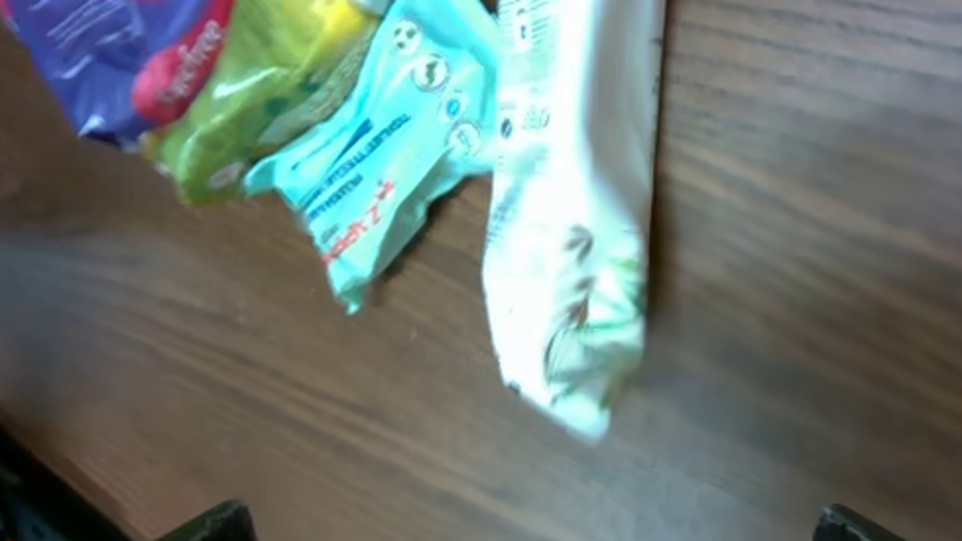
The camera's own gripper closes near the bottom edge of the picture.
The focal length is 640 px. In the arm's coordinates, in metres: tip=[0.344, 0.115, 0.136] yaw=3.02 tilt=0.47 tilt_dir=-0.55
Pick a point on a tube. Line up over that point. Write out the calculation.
Tube: at (575, 189)
Where the gripper would land: (710, 313)
Gap right in the image ~ -0.035 m
Gap up in the image ~ 0.045 m
Image right, in the arm's axes = (cos(yaw), sin(yaw)) = (cos(3.02), sin(3.02)) = (-0.993, 0.121)
Image up, in the arm's axes = (-sin(yaw), cos(yaw)) = (-0.121, -0.993)
Move = gap right * image right + gap up * image up = -0.035 * (-0.993, 0.121) + 0.045 * (-0.121, -0.993) = (0.029, -0.049) m
Goal = tip + move = (0.344, 0.115) + (0.029, -0.049) = (0.373, 0.066) m
Length of the move = sqrt(0.029**2 + (-0.049)**2) = 0.057 m
Lined up before moving (within 0.02 m)? 0.057 >= 0.02, so no
